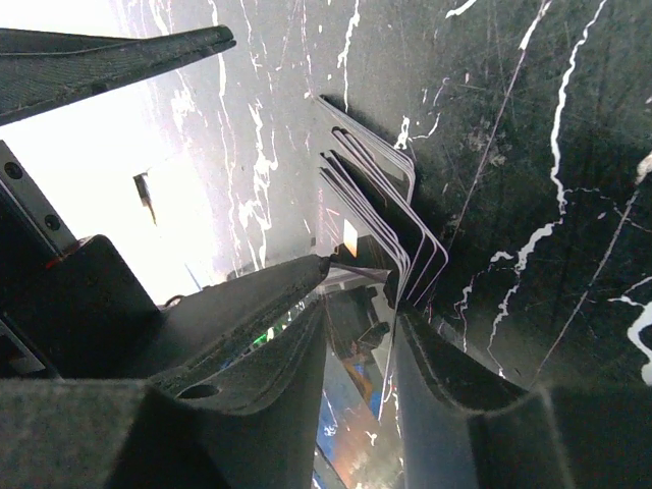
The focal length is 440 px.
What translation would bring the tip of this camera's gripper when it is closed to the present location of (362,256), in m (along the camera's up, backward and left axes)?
(0.016, -0.016, -0.002)

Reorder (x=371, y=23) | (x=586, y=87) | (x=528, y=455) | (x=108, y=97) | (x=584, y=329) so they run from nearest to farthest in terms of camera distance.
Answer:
1. (x=528, y=455)
2. (x=586, y=87)
3. (x=584, y=329)
4. (x=371, y=23)
5. (x=108, y=97)

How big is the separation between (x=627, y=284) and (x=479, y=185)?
4.1 cm

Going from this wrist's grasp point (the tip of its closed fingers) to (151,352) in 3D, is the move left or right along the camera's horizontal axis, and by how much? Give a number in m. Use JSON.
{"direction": "left", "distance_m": 0.072}

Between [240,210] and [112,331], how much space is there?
14.5cm

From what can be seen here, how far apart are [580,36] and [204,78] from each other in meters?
0.224

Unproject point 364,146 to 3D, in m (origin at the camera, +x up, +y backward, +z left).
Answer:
(0.032, -0.144, -0.013)

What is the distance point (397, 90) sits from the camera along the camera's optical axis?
0.403 ft

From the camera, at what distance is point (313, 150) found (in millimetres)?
178

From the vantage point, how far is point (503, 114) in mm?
96

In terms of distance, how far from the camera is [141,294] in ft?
0.608

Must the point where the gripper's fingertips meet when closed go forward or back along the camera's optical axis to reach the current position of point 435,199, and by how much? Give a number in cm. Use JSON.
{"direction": "back", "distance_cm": 2.2}

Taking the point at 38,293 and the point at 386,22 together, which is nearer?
the point at 386,22

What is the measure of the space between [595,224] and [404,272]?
68 millimetres

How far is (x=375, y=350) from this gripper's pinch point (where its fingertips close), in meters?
0.052

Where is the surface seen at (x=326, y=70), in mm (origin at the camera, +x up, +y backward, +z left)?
(59, -150, 0)

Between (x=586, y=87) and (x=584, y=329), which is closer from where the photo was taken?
(x=586, y=87)

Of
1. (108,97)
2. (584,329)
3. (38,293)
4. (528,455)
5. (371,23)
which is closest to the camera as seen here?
(528,455)

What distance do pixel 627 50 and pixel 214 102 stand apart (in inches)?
8.91

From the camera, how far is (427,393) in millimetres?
70

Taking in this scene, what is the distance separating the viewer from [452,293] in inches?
5.39

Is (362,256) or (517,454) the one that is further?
(362,256)

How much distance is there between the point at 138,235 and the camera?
0.724 m

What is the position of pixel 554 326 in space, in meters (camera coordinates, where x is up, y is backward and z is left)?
(-0.021, -0.106, -0.057)

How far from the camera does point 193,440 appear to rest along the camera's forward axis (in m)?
0.043

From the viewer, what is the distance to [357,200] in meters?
0.153

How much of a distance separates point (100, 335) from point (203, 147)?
0.602ft
